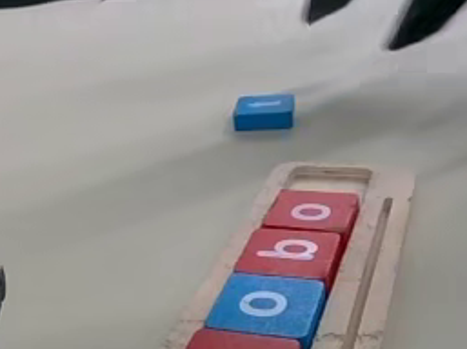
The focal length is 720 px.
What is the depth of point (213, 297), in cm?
21.7
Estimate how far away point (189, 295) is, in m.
0.232
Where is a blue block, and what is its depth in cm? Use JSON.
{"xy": [257, 302], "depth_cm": 20.5}
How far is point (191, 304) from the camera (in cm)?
21.5
